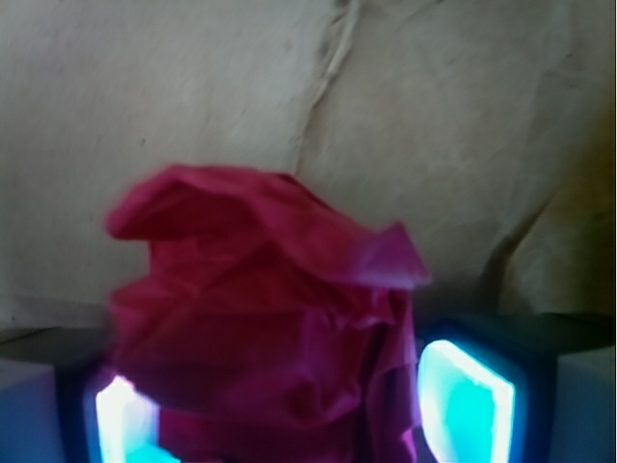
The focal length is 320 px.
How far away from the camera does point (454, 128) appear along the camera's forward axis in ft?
0.271

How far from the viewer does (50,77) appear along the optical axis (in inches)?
2.72

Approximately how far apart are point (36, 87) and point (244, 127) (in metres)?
0.050

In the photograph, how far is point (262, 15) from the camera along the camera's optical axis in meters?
0.074

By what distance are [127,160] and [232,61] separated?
1.39 inches

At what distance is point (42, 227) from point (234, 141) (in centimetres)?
5.3

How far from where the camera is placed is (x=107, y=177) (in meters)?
0.077

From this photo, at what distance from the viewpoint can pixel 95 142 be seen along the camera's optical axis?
0.074 m

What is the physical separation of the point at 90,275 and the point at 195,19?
0.226 feet

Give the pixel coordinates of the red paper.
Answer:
(261, 319)

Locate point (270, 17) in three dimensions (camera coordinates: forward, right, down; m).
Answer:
(0.074, -0.005, -0.052)

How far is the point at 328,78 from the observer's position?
3.09 inches

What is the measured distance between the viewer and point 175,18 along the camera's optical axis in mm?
72

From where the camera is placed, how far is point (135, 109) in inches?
2.94

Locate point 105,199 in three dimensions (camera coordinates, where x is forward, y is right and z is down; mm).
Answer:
(78, -47, -9)
